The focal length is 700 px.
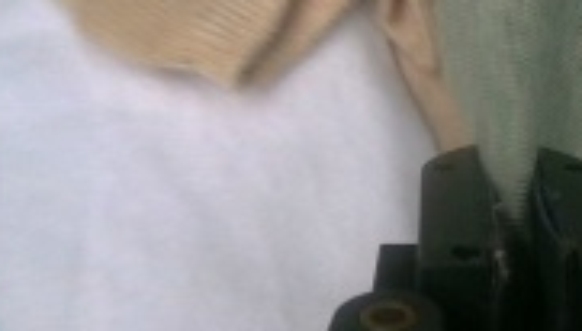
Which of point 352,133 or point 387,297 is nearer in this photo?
point 387,297

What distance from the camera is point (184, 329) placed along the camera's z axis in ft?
0.390

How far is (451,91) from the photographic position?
125 mm

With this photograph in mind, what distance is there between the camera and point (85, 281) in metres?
0.122

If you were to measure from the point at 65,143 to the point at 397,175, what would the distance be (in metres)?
0.056

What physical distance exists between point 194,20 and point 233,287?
0.044 m

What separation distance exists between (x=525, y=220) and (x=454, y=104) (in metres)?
0.041

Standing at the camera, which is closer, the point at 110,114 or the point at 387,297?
the point at 387,297

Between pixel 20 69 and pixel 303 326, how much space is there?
0.217 feet

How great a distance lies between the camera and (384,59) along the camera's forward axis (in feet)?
0.417

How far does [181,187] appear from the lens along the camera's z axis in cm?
12.2

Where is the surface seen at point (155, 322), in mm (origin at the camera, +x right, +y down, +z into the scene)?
(-21, 26, 119)

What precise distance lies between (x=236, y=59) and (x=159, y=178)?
0.024 metres

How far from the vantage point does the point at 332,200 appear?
123mm

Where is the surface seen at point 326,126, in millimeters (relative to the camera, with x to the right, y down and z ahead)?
(7, -7, 124)

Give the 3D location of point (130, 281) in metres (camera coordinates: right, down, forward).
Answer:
(-0.025, 0.019, 0.121)

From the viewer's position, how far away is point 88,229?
0.123m

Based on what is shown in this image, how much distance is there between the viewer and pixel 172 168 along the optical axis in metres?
0.123

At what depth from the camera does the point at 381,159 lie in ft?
0.407

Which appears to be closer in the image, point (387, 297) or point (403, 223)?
point (387, 297)

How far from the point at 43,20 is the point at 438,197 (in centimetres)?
8.0
